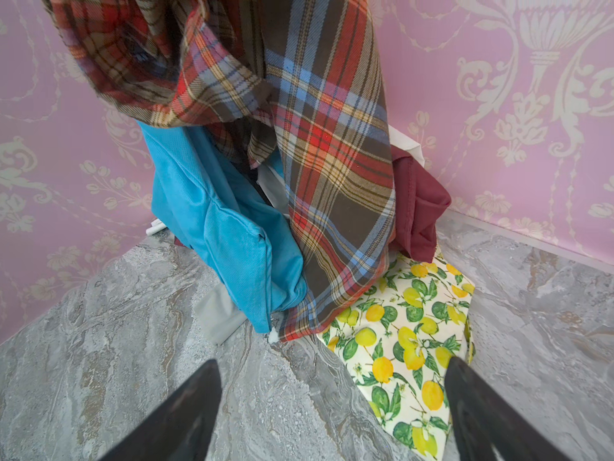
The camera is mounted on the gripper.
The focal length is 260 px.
If you measured straight from the surface at (x=466, y=80) to the surface at (x=606, y=246) with a ruler, what would you get in cm?
Around 28.8 centimetres.
Compute the depth of the surface at (x=164, y=410) in camera coordinates. [cm]
Around 7.3 centimetres.
Check whether the camera can see a blue cloth.
Yes.
